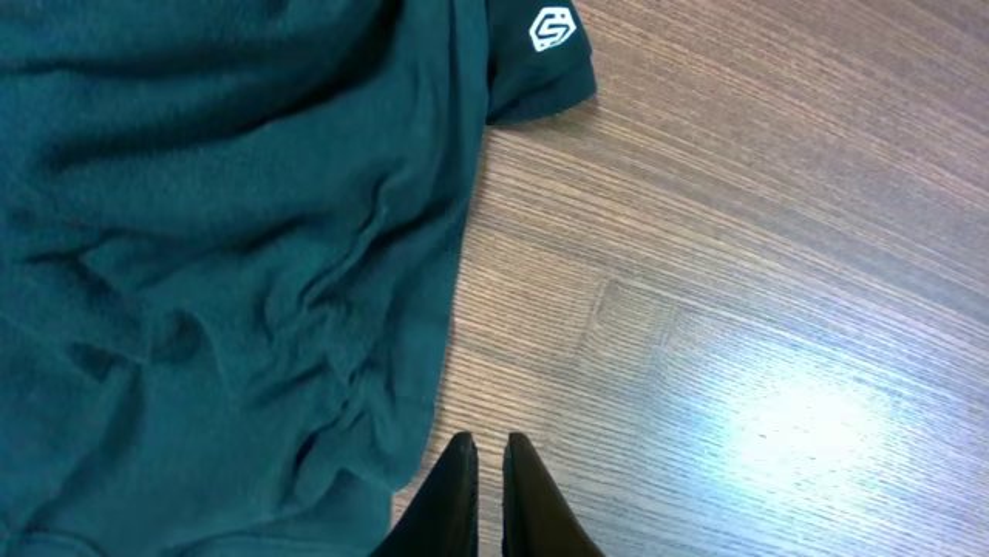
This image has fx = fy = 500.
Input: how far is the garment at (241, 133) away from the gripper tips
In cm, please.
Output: The gap is 11.4 cm.
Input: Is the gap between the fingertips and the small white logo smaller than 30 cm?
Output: Yep
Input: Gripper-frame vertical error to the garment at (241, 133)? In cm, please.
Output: The gripper should go 4.7 cm up.
